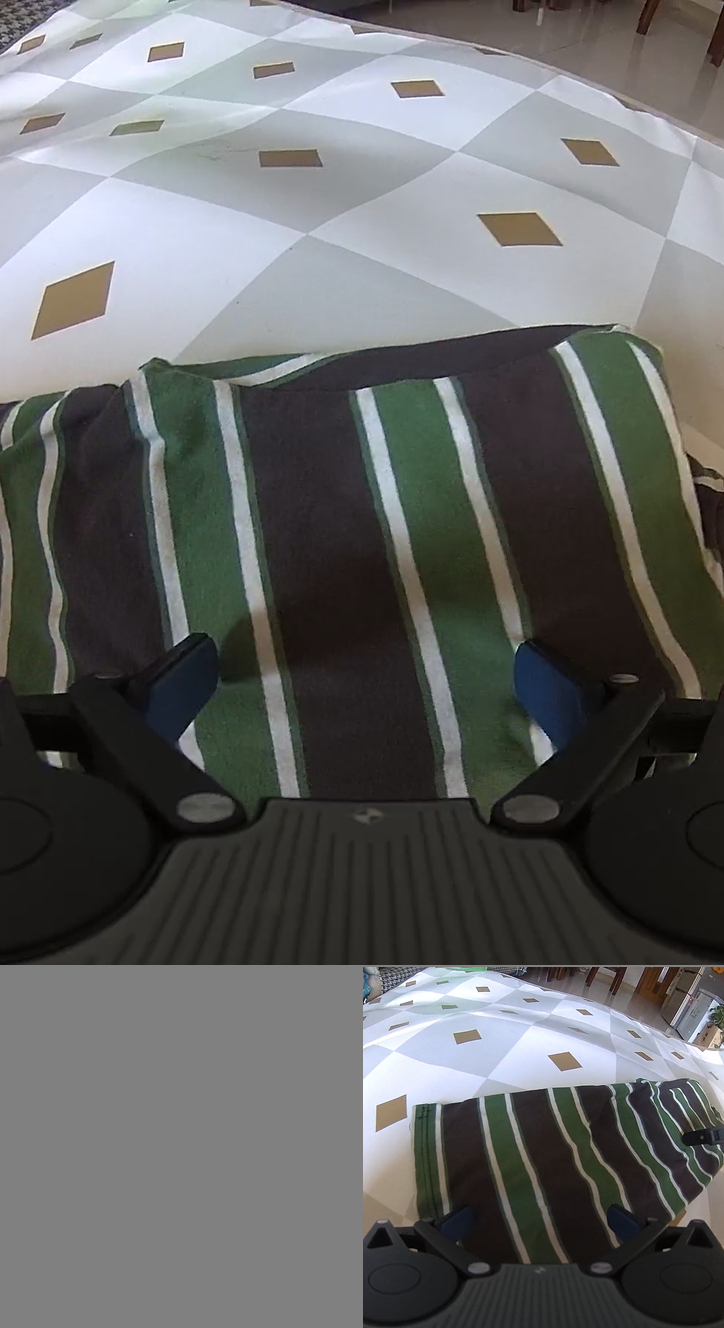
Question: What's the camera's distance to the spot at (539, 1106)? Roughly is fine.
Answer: The camera is 7in from the spot at (539, 1106).

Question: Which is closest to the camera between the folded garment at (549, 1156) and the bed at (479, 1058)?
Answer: Closer: the folded garment

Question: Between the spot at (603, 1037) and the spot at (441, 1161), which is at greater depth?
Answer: the spot at (603, 1037)

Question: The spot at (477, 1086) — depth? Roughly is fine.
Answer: I'd say 8in.

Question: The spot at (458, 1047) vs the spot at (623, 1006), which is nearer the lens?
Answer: The spot at (458, 1047), by the look of it.

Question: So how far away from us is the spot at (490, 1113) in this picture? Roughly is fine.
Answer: The depth is 7in.

